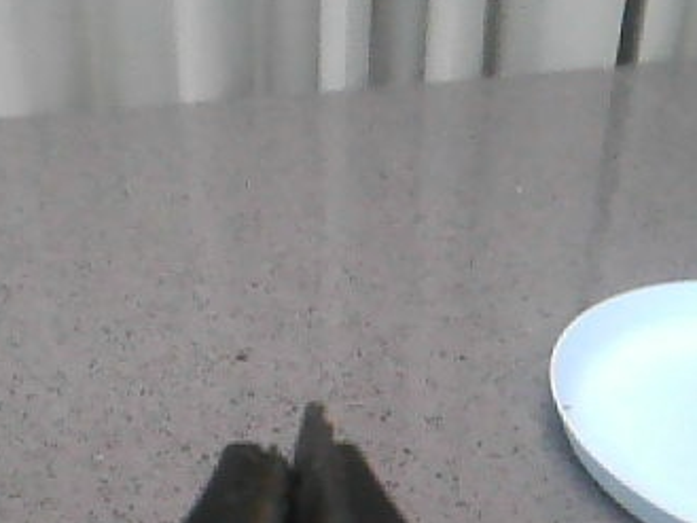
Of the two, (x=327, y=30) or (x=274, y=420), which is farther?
(x=327, y=30)

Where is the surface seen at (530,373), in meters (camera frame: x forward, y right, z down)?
(0.455, 0.079, 0.049)

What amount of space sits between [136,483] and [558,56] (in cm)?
57.6

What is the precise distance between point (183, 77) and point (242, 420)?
395mm

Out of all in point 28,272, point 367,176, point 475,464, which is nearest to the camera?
point 475,464

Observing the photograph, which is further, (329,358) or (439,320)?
(439,320)

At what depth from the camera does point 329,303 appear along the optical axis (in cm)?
50.5

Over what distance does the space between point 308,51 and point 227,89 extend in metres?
0.067

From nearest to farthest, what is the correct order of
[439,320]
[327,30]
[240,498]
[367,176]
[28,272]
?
[240,498] → [439,320] → [28,272] → [367,176] → [327,30]

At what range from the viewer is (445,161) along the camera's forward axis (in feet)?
2.187

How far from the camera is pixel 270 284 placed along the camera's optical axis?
52.2 cm

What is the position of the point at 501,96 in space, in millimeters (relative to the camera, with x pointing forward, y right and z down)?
(776, 112, -122)

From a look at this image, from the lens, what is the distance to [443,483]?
0.388 m

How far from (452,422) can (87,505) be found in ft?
0.484

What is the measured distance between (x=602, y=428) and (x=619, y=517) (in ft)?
0.151

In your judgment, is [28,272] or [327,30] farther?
[327,30]

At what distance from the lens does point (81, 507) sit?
0.372 m

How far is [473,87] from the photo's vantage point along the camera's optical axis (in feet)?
2.610

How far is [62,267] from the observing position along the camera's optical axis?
1.754 feet

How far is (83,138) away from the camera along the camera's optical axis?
0.698m

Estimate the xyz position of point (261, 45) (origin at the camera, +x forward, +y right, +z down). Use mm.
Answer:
(775, -65, -161)

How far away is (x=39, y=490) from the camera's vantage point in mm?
380

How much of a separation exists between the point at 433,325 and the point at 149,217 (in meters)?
0.192
